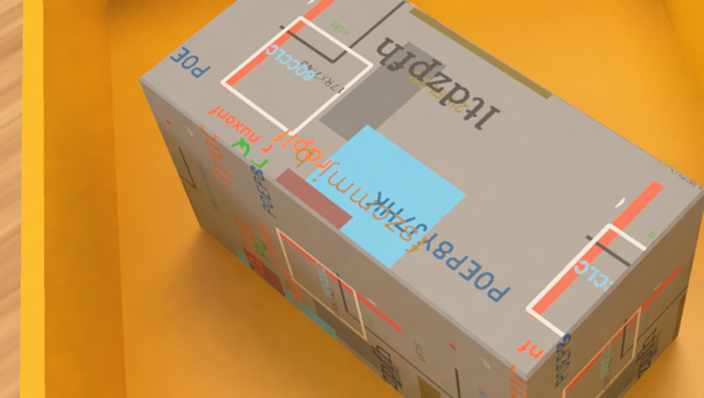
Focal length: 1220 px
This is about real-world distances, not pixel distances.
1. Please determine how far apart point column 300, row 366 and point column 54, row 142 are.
Roughly 3.7 inches in a straight line.
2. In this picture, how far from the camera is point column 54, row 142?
12.9 inches from the camera.
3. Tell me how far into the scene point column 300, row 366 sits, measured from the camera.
Close to 13.8 inches.
